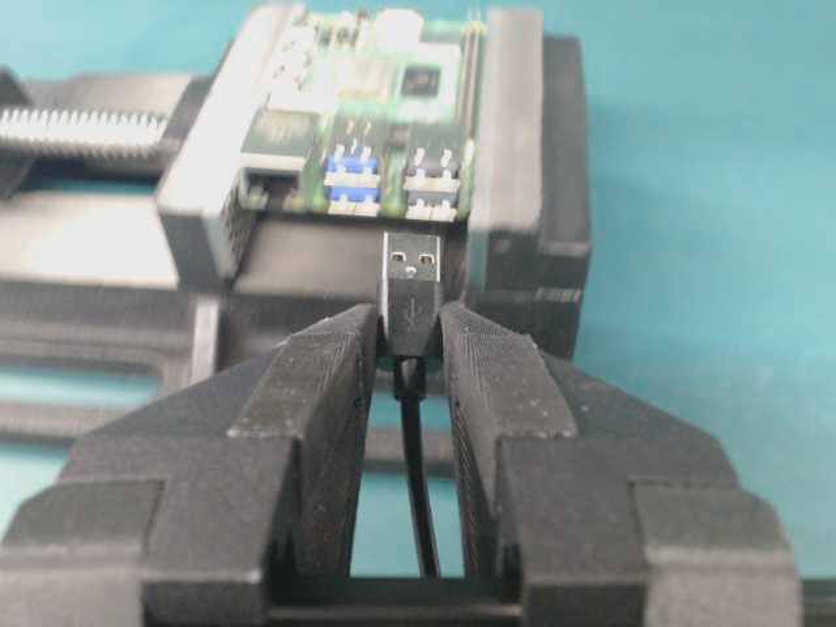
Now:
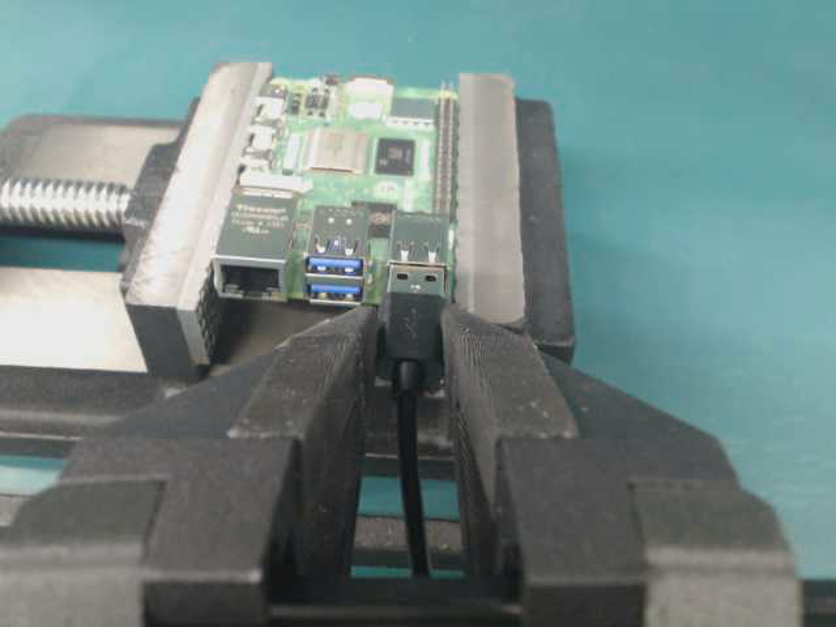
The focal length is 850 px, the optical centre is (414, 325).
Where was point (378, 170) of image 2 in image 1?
[403, 93]
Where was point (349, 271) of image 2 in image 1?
[367, 169]
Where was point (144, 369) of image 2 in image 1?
[176, 278]
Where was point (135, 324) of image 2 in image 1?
[166, 230]
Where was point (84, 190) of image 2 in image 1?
[125, 116]
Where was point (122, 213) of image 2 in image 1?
[159, 138]
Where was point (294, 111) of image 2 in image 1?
[325, 42]
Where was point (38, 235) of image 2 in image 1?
[86, 175]
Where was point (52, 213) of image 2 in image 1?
[94, 143]
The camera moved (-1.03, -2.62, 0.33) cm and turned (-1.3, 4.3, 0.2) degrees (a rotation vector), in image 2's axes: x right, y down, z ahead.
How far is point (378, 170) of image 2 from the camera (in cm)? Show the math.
Match in image 1: (403, 93)
Lens distortion: small
With the camera's turn undone = (403, 93) rotated by (1.3, -4.3, -0.2) degrees = (338, 71)
Parallax in y = 71 - 170 = -99 px
Pixels from centre = 71 - 325 = -254 px
Depth = (focal length * move down - pixels from centre * move ahead) / parallax = (850 * (-2.62) - (-254) * 0.33) / (-99) = (-2227 - (-83.82)) / (-99) = -2143.18 / (-99) = 21.6 cm
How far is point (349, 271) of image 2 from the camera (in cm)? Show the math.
Match in image 1: (367, 169)
Lens distortion: small
With the camera's turn undone = (367, 169) rotated by (1.3, -4.3, -0.2) degrees = (302, 148)
Parallax in y = 148 - 271 = -123 px
Pixels from centre = 148 - 325 = -177 px
Depth = (focal length * move down - pixels from centre * move ahead) / parallax = (850 * (-2.62) - (-177) * 0.33) / (-123) = (-2227 - (-58.41)) / (-123) = -2168.59 / (-123) = 17.6 cm
